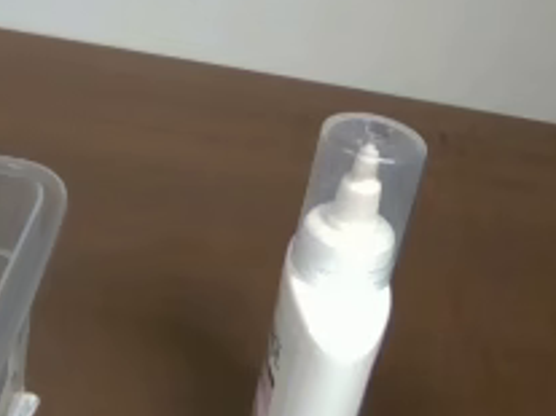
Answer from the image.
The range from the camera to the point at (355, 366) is 24.6 centimeters.
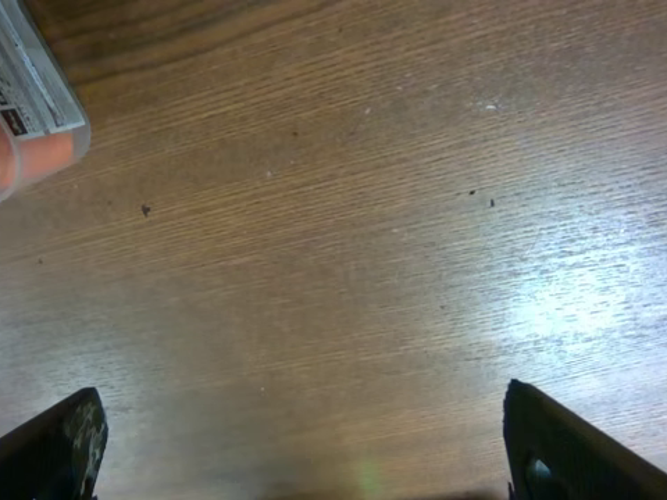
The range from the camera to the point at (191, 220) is 23.1 centimeters.
